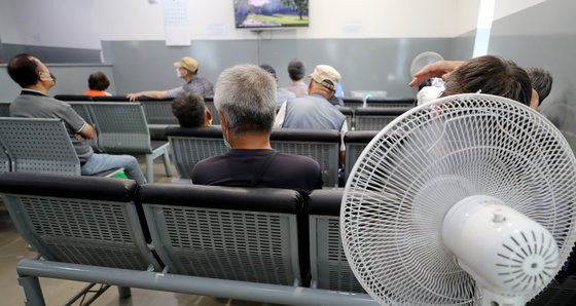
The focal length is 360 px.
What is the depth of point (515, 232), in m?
0.671
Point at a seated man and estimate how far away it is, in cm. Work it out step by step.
Position in the image: (62, 111)
Edge pixels: (8, 64), (143, 183)
Size in pixels = √((143 − 8)² + (183 − 64)²) = 180 px
Physical size ≈ 108.4 cm
Distance = focal length × physical size / size in pixels = 360 × 108.4 / 180 = 216.8 cm
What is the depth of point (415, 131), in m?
0.729
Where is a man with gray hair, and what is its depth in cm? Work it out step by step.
Position in the image: (252, 138)
Edge pixels: (227, 69), (271, 187)
Size in pixels = √((271 − 227)² + (187 − 69)²) = 126 px
Physical size ≈ 45.3 cm
Distance = focal length × physical size / size in pixels = 360 × 45.3 / 126 = 129.4 cm
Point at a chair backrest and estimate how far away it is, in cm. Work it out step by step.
Position in the image: (224, 231)
Edge pixels: (146, 215), (296, 245)
Size in pixels = √((296 − 146)² + (245 − 215)²) = 153 px
Physical size ≈ 48.8 cm
Distance = focal length × physical size / size in pixels = 360 × 48.8 / 153 = 114.8 cm
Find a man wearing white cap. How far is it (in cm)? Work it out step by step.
Position in the image: (315, 106)
Edge pixels: (302, 127), (335, 70)
Size in pixels = √((335 − 302)² + (127 − 70)²) = 66 px
Physical size ≈ 40.6 cm
Distance = focal length × physical size / size in pixels = 360 × 40.6 / 66 = 221.5 cm
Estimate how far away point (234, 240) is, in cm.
113.9
